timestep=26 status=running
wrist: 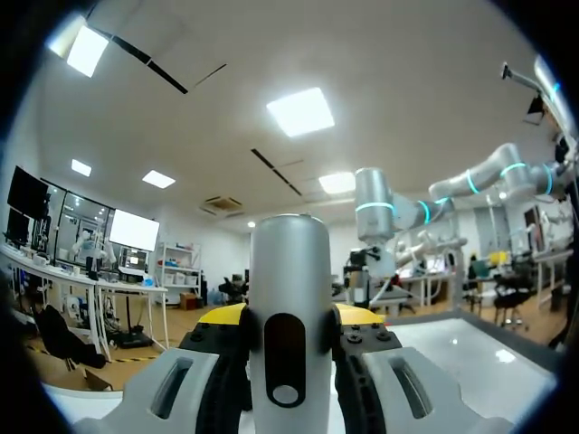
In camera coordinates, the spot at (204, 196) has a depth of 3.93 m.
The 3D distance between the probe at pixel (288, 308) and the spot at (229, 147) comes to 2.79 m.
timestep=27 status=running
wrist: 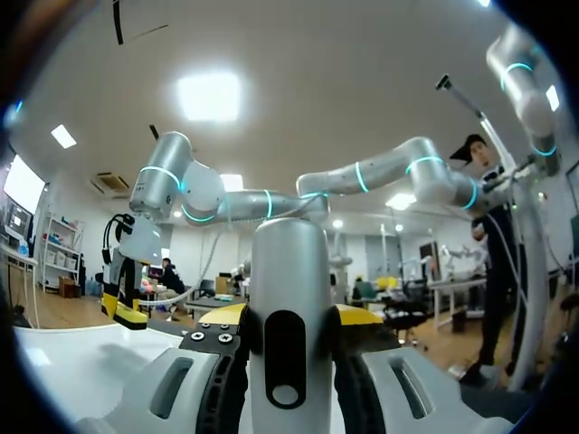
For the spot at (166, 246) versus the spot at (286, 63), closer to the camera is the spot at (286, 63).
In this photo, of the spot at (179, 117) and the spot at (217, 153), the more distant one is the spot at (217, 153).
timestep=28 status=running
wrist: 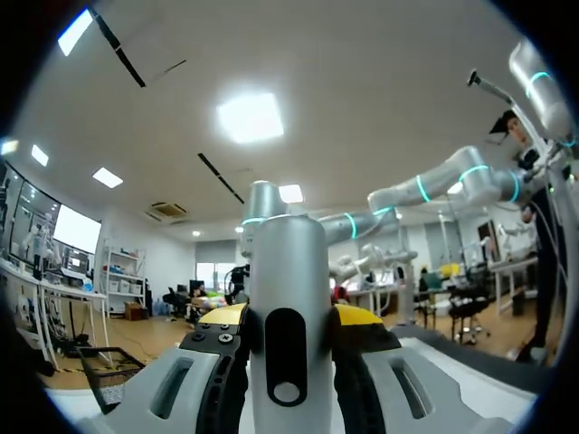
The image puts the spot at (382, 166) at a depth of 2.73 m.
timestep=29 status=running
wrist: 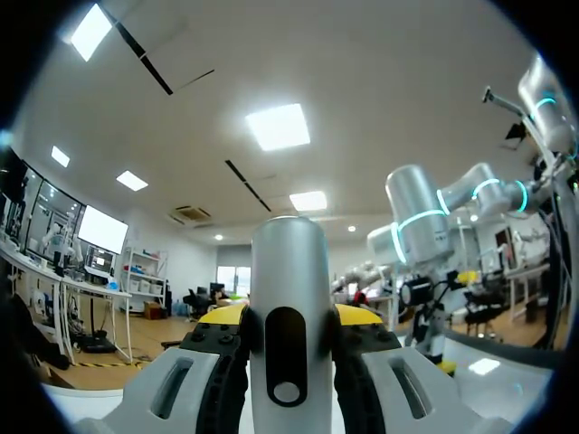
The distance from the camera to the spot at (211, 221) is 4.43 m.
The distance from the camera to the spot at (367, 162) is 2.52 m.
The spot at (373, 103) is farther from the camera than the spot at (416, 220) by 1.33 m.
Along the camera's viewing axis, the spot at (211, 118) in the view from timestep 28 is 1.76 m out.
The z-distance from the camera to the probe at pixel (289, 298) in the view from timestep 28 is 0.09 m.
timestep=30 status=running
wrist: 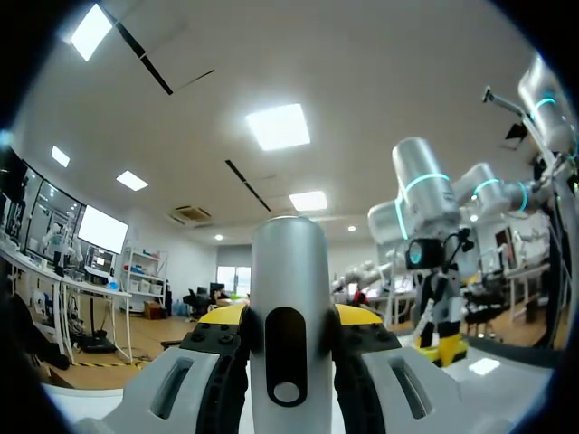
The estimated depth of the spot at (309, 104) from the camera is 1.70 m.
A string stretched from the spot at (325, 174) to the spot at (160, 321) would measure 4.41 m.
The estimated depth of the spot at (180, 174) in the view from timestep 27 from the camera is 0.34 m.
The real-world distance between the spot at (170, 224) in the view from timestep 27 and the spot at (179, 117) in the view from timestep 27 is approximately 4.10 m.
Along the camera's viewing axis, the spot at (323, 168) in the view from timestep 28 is 2.81 m out.
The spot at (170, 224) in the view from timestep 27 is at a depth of 4.85 m.
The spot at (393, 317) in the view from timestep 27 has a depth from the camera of 1.81 m.
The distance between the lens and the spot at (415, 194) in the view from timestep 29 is 0.29 m.
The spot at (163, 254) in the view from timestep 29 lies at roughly 4.12 m from the camera.
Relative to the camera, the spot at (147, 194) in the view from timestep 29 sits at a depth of 3.14 m.
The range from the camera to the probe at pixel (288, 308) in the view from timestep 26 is 0.08 m.
